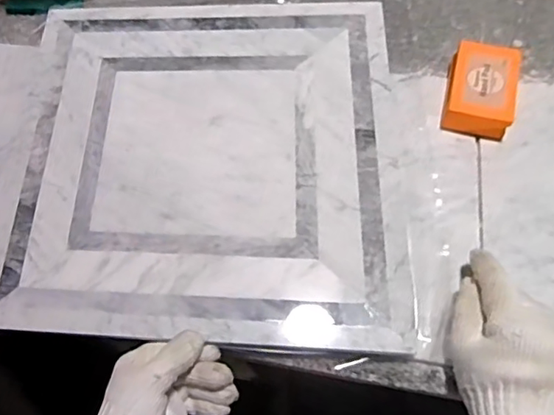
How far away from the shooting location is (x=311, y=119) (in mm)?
583

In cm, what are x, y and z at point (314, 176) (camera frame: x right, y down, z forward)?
(3.4, -3.0, 55.5)

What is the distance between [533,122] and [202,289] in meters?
0.380

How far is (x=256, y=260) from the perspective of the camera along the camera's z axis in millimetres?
512

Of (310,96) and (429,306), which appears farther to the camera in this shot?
(310,96)

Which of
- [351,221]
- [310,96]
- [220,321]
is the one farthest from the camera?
[310,96]

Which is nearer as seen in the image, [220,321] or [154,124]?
[220,321]

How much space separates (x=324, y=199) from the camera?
545 mm

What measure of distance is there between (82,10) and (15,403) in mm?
995

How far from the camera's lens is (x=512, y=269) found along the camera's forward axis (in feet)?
1.755

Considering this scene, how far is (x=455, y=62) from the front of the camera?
61.2 centimetres

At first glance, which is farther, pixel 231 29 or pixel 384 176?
pixel 231 29

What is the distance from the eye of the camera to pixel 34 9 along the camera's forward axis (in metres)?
0.662

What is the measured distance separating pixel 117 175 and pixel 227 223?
126mm

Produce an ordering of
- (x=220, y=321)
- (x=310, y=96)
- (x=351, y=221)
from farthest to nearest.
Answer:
(x=310, y=96) → (x=351, y=221) → (x=220, y=321)

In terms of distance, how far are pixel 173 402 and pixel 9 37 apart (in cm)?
49.0

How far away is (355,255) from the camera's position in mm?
521

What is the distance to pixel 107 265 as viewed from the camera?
50.5cm

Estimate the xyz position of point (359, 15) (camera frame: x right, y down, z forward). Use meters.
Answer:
(0.090, -0.220, 0.649)

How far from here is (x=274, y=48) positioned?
0.622 metres

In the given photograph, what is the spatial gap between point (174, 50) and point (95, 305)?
31.0 cm

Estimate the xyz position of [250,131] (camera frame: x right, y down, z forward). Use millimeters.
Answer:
(-30, -79, 573)

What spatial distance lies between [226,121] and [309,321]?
22.3cm
